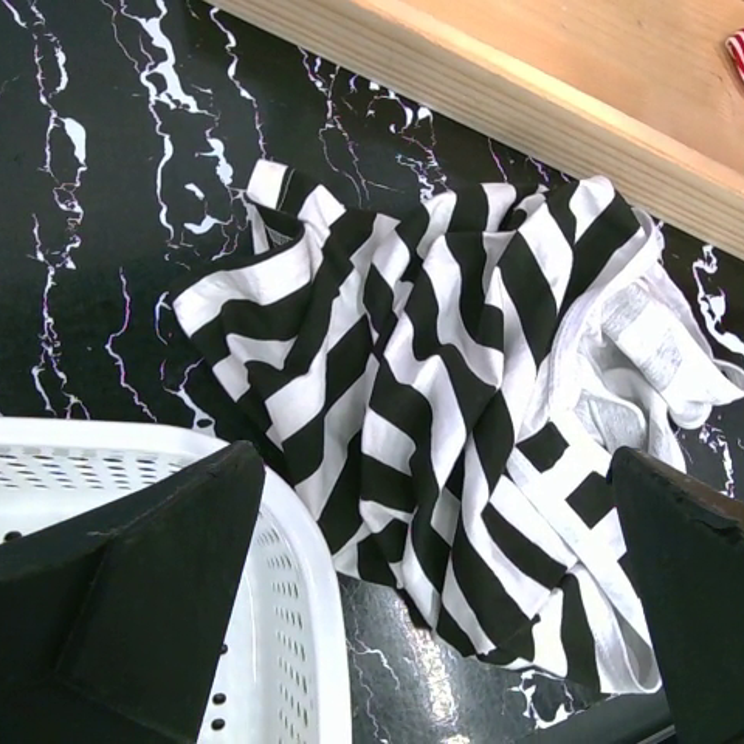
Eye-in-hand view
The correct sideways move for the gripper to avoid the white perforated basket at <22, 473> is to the right.
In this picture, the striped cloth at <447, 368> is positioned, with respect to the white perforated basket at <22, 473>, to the right.
